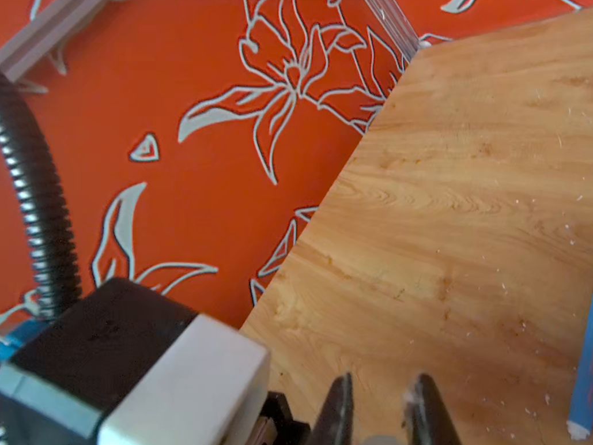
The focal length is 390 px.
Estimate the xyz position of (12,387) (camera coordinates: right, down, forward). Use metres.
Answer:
(-0.053, 0.029, 0.093)

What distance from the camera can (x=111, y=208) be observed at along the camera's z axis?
1.973ft

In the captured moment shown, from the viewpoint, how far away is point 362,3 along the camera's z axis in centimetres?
72.1

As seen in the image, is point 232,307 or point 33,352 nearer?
point 33,352

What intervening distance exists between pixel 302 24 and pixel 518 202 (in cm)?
48.7

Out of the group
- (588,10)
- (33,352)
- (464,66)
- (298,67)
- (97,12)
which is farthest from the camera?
(298,67)

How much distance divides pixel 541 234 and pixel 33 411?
1.257ft

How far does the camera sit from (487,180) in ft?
1.411

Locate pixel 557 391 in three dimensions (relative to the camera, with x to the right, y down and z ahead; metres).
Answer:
(0.200, 0.123, 0.277)

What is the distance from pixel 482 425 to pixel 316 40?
61.5cm

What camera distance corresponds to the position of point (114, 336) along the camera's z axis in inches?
3.91

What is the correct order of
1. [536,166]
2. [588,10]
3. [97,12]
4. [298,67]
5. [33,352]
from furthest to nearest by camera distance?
1. [298,67]
2. [97,12]
3. [588,10]
4. [536,166]
5. [33,352]

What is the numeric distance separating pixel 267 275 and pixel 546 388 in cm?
50.3

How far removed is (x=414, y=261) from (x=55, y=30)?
50.2 cm

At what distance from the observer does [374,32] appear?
0.744 m

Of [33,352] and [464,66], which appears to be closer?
[33,352]

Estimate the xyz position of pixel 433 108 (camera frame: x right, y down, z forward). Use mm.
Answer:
(224, -175, 594)

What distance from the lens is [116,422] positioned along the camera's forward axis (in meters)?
0.087

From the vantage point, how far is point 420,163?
54.5 cm

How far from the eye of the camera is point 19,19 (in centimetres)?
52.3

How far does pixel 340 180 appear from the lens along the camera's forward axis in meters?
0.684

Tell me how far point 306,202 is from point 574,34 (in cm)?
50.2
